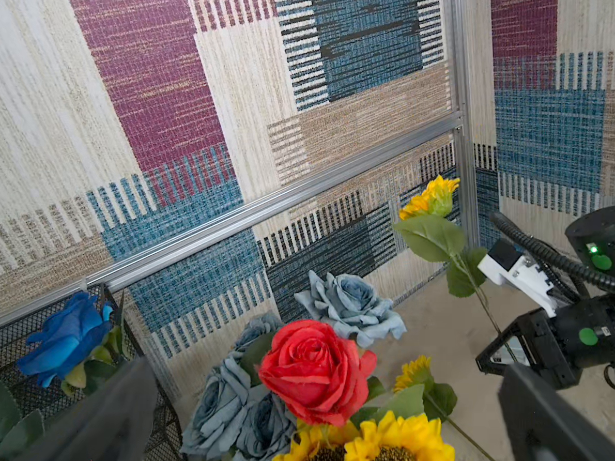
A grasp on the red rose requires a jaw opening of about 0.077 m.
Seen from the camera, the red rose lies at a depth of 0.247 m.
